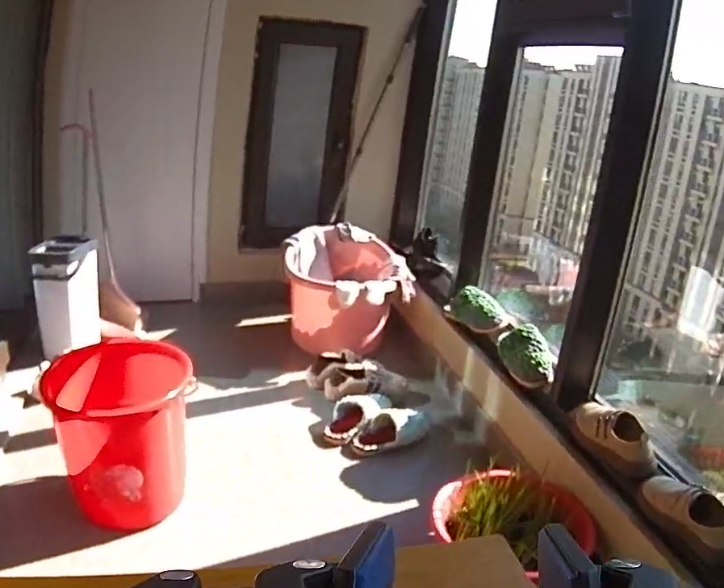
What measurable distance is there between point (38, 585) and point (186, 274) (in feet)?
6.842

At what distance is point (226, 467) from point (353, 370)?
51.4cm

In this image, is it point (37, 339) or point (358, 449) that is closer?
point (358, 449)

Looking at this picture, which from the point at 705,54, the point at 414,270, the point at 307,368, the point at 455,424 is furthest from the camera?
the point at 414,270

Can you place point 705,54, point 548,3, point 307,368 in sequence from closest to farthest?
point 705,54 → point 548,3 → point 307,368

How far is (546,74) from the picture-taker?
1.573m

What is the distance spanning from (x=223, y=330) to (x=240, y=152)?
70.8 cm

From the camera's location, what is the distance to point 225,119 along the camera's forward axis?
2283mm

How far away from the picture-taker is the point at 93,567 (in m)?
1.044

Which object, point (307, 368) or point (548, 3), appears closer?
point (548, 3)

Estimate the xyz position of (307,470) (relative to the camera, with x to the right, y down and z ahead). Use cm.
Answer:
(-13.7, 42.1, 141.9)

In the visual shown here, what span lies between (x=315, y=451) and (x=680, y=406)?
88.6 centimetres

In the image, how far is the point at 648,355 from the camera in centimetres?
117.1

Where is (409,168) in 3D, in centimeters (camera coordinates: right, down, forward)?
(18.4, -51.8, 246.3)

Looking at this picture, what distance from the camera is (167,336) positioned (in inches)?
82.80

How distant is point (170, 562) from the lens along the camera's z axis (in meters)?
1.087

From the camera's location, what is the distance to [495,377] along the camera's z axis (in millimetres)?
1568

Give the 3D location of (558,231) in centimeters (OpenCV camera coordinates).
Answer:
(50.5, -17.3, 151.8)

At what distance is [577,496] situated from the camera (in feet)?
3.848

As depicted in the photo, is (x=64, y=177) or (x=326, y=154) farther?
(x=326, y=154)

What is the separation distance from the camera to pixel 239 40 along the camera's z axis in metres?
2.188

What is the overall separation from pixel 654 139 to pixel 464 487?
2.771ft

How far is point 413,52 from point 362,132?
39.3 centimetres
